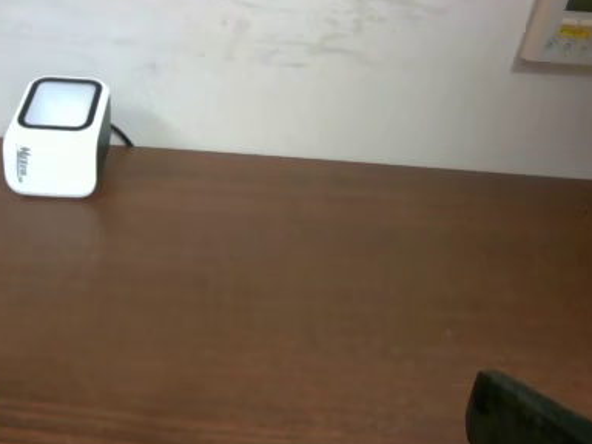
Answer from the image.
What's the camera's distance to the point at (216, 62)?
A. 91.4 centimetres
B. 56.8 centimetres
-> B
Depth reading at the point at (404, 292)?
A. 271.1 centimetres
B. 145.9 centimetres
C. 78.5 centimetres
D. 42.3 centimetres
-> D
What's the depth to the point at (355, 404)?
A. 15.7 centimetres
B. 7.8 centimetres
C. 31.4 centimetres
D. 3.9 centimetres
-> C
